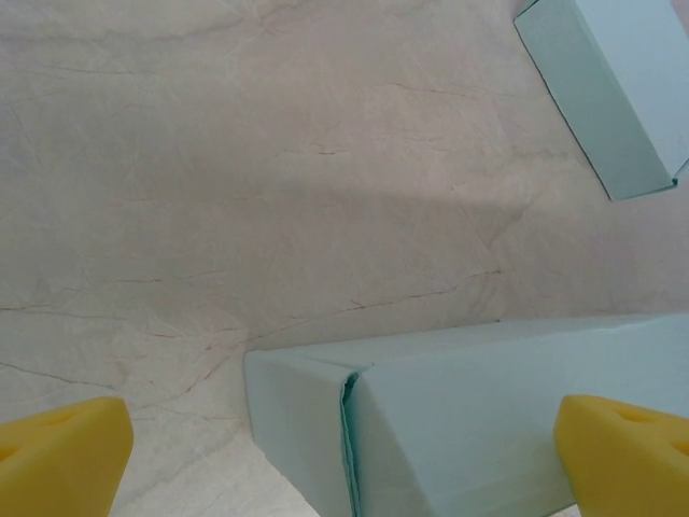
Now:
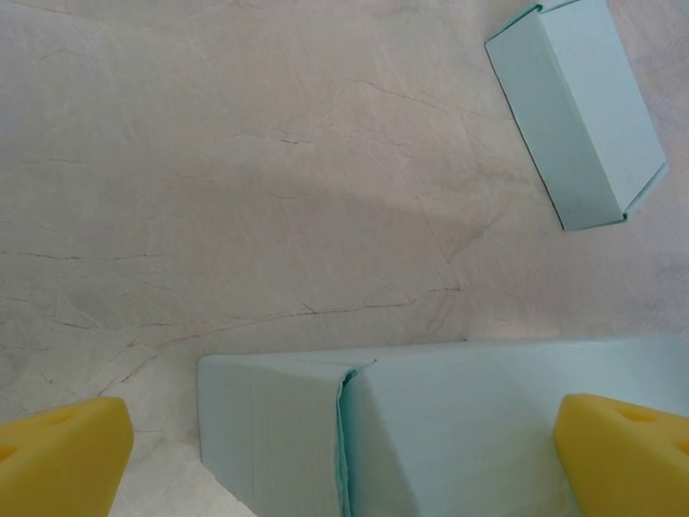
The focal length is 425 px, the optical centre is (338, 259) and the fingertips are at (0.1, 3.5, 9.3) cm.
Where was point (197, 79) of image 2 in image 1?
[239, 109]
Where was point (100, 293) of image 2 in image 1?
[180, 307]
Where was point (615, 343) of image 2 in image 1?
[627, 327]
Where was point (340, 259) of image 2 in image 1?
[382, 255]
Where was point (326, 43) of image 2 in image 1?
[353, 53]
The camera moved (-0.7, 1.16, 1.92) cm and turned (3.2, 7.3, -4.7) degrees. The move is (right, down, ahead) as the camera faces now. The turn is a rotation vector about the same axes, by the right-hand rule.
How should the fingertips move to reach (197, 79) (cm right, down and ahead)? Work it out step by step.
Same point in image 1: (239, 109)
Lens distortion: small
Without the rotation = (239, 109) rotated by (-3.2, -7.3, 4.7) degrees = (194, 120)
Disparity in y = 120 - 79 = 41 px
Pixels from centre = 120 - 259 = -139 px
Depth = (focal length · move down - pixels from centre · move ahead) / disparity = (425 · 1.16 - (-139) · 1.92) / 41 = (493 - (-266.88)) / 41 = 759.88 / 41 = 18.5 cm
Right of the camera ≈ -6.2 cm
Down from the camera ≈ -8.0 cm
Offset = (right, down, depth) - fingertips = (-6.2, -8.0, 18.5) - (0.1, 3.5, 9.3) = (-6.3, -11.5, 9.2) cm
If I closed now, would that point be between the fingertips? no
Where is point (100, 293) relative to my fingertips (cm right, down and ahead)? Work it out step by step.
Same point in image 1: (180, 307)
Lens distortion: small
Without the rotation = (180, 307) rotated by (-3.2, -7.3, 4.7) degrees = (109, 318)
Disparity in y = 318 - 293 = 25 px
Pixels from centre = 318 - 259 = 59 px
Depth = (focal length · move down - pixels from centre · move ahead) / disparity = (425 · 1.16 - 59 · 1.92) / 25 = (493 - 113.28) / 25 = 379.72 / 25 = 15.2 cm
Right of the camera = (x - centre x) · depth / focal length = (100 - 338) · 15.2 / 425 = -8.5 cm
Down from the camera = (y - centre y) · depth / focal length = (293 - 259) · 15.2 / 425 = 1.2 cm
Offset = (right, down, depth) - fingertips = (-8.5, 1.2, 15.2) - (0.1, 3.5, 9.3) = (-8.6, -2.3, 5.9) cm
If I closed now, would that point be between the fingertips? no
